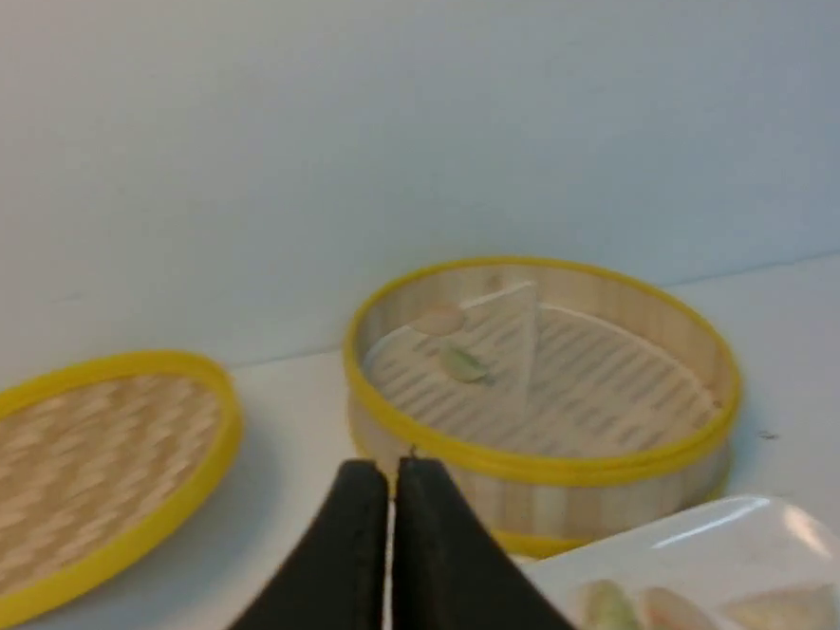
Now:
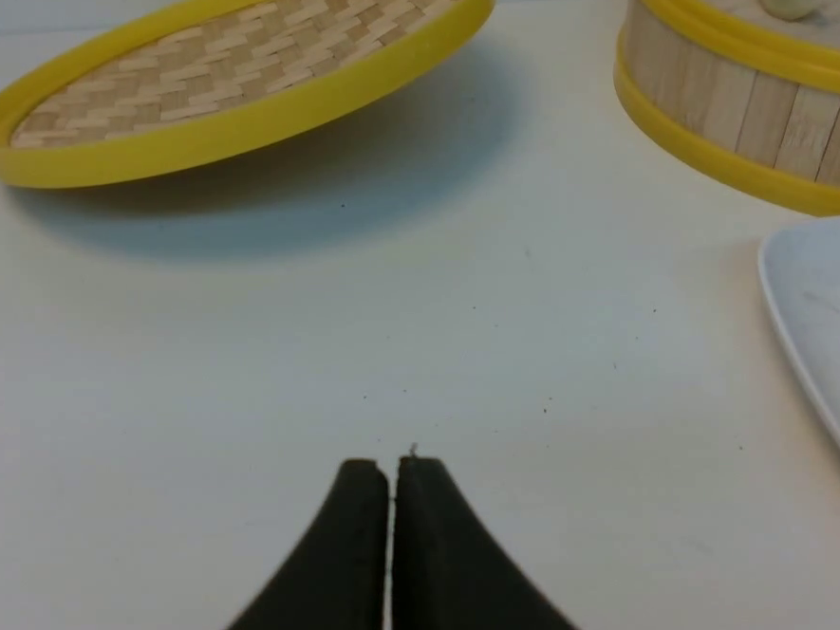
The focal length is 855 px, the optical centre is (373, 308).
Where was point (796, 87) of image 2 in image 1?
[470, 472]
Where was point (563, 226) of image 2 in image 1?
hidden
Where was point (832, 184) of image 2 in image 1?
[509, 532]
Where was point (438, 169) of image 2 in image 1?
[218, 550]
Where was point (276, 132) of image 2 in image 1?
[79, 590]
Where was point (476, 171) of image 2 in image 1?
[250, 547]
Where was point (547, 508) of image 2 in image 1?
out of view
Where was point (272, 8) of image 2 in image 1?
[64, 402]
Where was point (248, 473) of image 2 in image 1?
out of view
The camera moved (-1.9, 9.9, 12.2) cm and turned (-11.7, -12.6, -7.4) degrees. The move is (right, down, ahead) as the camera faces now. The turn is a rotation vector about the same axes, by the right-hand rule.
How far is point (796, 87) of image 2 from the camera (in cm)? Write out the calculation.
In image 1: (470, 472)
Lens distortion: small
Without the rotation = (470, 472) rotated by (11.7, 12.6, 7.4) degrees = (653, 323)
Disparity in y = 323 - 87 = 236 px
Pixels from centre = 323 - 308 = 15 px
Depth = (focal length * move down - pixels from centre * move ahead) / disparity = (855 * 9.9 - 15 * 12.2) / 236 = (8464.5 - 183) / 236 = 8281.5 / 236 = 35.1 cm
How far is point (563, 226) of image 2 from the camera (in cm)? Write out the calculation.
In image 1: hidden, so can't triangulate
Depth: about 38.1 cm
